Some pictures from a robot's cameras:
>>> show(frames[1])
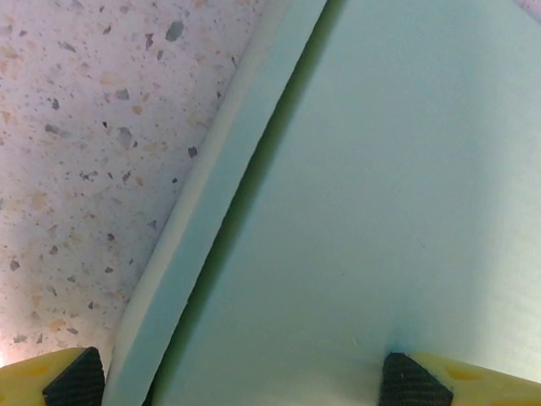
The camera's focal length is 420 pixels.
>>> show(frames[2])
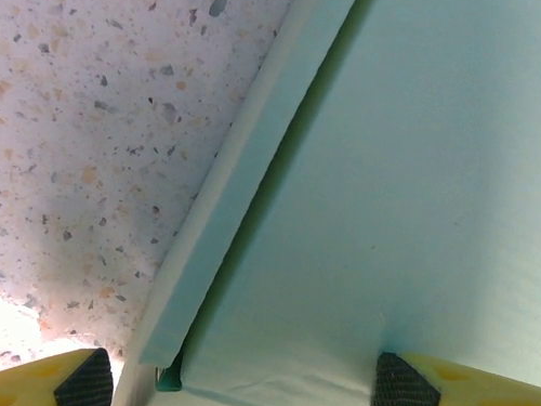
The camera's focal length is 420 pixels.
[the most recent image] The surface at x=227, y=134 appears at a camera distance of 105 mm.
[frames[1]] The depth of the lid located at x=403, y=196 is 93 mm.
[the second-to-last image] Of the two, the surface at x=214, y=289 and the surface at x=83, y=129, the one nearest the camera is the surface at x=214, y=289.
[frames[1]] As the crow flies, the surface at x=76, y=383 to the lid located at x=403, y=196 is 76 mm.
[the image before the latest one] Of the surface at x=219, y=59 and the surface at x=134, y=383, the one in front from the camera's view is the surface at x=134, y=383.
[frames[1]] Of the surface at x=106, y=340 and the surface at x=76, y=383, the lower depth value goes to the surface at x=76, y=383.
